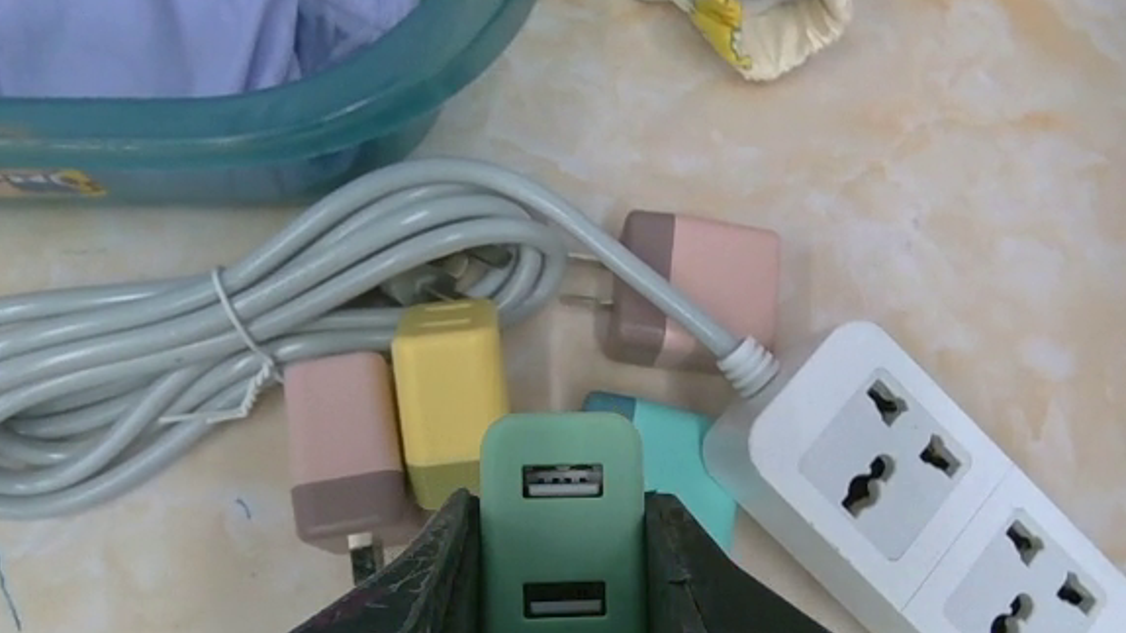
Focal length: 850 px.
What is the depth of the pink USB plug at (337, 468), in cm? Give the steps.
Real size ~ 2.7 cm
Endpoints: (291, 476), (400, 458)
Size in the image = sqrt((400 - 291)**2 + (476 - 458)**2) = 110 px
Distance from the camera = focal length * real size / size in the image = 850 * 2.7 / 110 = 20.9 cm
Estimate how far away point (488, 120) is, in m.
0.277
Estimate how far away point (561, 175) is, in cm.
27.4
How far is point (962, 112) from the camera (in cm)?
29.1
